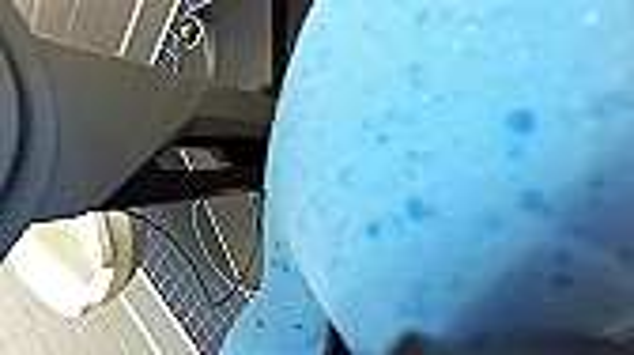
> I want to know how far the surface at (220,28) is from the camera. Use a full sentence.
From where the picture was taken, the surface at (220,28) is about 578 mm away.
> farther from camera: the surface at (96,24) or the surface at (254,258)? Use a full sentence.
Of the two, the surface at (96,24) and the surface at (254,258), the farther is the surface at (96,24).
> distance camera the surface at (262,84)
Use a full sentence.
The depth at the surface at (262,84) is 526 mm.
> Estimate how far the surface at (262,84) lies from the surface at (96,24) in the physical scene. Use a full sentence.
Between the surface at (96,24) and the surface at (262,84), the distance is 617 mm.
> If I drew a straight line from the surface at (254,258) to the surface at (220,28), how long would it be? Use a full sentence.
The estimated distance from the surface at (220,28) to the surface at (254,258) is 402 mm.
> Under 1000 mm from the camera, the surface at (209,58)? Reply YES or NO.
YES
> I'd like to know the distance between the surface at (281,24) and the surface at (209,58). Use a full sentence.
Measured in 3D, the distance from the surface at (281,24) to the surface at (209,58) is 148 mm.
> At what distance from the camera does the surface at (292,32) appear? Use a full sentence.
Looking through the camera, the surface at (292,32) is about 545 mm away.
